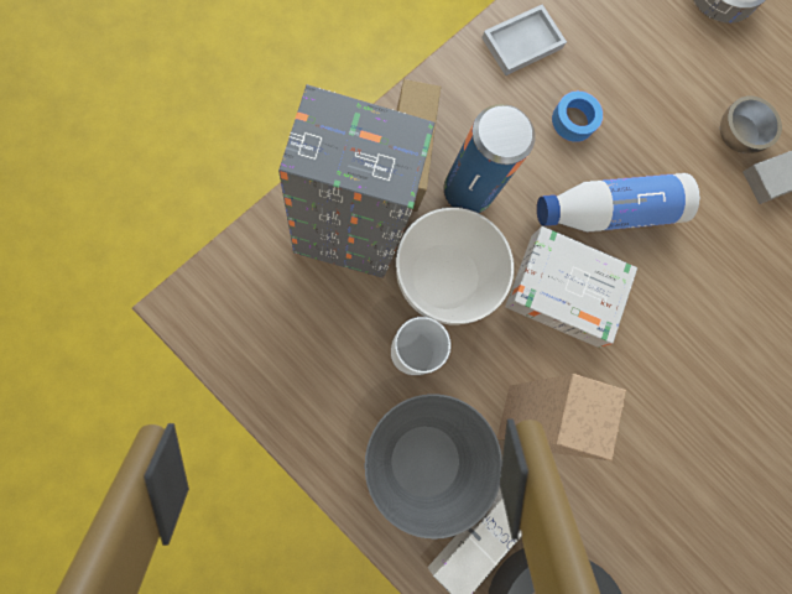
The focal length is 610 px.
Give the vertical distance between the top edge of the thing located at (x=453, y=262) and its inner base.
~0.048 m
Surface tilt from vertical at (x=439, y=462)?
~90°
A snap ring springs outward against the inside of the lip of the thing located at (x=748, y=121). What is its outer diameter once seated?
~0.053 m
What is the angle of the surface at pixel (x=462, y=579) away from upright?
~90°
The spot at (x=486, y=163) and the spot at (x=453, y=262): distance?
~0.129 m
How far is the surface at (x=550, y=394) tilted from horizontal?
~90°
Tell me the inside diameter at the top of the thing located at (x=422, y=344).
~0.045 m
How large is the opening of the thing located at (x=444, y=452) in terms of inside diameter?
~0.116 m
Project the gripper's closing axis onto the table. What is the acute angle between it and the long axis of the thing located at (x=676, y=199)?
~7°
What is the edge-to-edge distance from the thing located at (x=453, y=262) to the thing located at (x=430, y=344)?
~0.005 m
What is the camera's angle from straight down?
~13°
